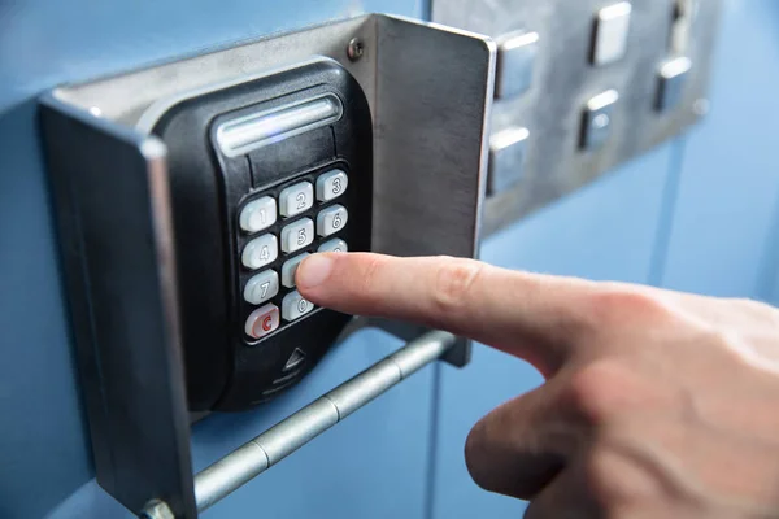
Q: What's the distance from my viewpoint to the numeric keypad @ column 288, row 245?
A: 47.4 cm
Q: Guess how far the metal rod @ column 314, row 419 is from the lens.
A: 48.7 cm
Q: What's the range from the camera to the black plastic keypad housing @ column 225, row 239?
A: 45.1 cm
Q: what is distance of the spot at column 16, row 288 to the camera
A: 43.6 cm
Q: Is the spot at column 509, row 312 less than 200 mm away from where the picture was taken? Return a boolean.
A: false
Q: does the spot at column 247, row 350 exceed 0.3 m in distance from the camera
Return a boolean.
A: true
